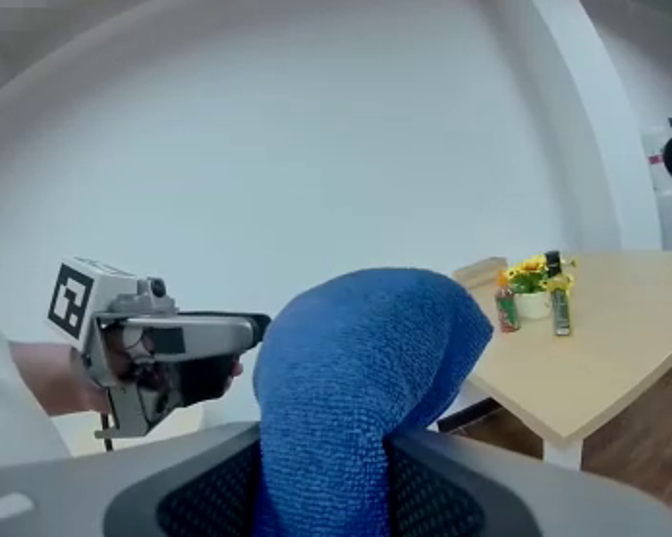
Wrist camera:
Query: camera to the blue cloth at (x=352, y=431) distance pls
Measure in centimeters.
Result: Around 7.6 cm.
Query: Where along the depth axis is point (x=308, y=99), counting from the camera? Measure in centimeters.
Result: Its depth is about 126.3 cm.
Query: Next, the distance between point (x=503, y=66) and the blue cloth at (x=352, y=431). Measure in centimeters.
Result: Best guess: 201.6 cm.
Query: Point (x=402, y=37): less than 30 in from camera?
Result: No
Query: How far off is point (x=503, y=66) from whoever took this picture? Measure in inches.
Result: Roughly 54.1 in.
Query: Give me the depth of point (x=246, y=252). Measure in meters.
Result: 1.257 m from the camera.
